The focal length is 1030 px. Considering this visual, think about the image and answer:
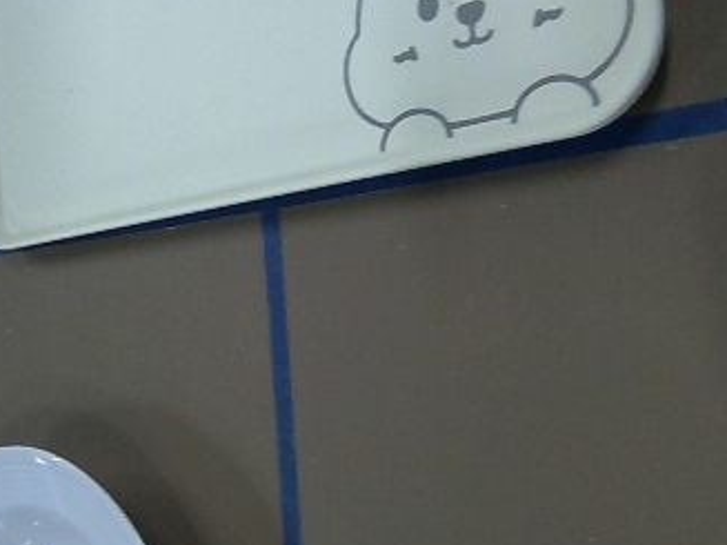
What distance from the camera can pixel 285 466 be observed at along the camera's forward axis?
0.428m

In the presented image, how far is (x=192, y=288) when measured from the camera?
18.19 inches

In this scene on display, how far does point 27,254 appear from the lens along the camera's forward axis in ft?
1.755

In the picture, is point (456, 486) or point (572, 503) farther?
point (456, 486)

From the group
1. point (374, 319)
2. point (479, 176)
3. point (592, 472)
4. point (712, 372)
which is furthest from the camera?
point (374, 319)

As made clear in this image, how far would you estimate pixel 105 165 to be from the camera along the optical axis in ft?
1.623

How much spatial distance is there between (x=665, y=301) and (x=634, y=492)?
0.209 feet

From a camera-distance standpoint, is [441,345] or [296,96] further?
[296,96]

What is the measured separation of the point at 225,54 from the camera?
0.448 metres

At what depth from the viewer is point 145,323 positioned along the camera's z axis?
48.0 cm

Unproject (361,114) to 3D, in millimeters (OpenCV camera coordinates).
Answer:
(-1, -61, 405)

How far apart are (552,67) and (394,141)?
0.067 m

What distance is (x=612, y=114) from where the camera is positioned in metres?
0.341

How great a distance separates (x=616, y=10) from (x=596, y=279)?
0.287ft

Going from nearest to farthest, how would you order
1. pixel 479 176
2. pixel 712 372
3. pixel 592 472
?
pixel 712 372 < pixel 592 472 < pixel 479 176

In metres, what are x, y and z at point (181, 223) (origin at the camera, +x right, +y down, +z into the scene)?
(-0.083, -0.022, 0.466)

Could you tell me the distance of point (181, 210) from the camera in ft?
1.478

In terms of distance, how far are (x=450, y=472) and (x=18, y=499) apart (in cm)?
23.2

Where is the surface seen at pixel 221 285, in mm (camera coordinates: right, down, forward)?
(-63, 6, 451)

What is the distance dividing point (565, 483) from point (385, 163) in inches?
5.30

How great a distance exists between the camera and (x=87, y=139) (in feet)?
1.649

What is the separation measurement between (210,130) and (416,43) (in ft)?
0.362

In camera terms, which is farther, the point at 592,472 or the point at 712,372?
the point at 592,472
